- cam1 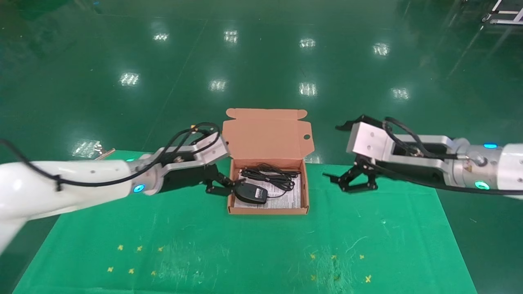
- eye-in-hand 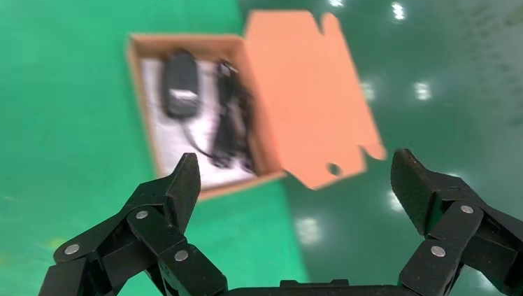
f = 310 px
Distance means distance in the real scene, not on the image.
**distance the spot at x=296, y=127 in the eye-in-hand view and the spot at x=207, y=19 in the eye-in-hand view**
It comes to 0.272 meters.

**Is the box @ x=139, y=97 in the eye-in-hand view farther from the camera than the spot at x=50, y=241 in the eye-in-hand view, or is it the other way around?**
My answer is the box @ x=139, y=97 in the eye-in-hand view.

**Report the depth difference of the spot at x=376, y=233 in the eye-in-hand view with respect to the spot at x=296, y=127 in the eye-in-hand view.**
0.138 meters.

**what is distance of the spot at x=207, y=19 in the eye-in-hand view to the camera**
I'd estimate 0.578 meters.

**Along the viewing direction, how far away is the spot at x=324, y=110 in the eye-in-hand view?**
Depth: 0.549 meters.

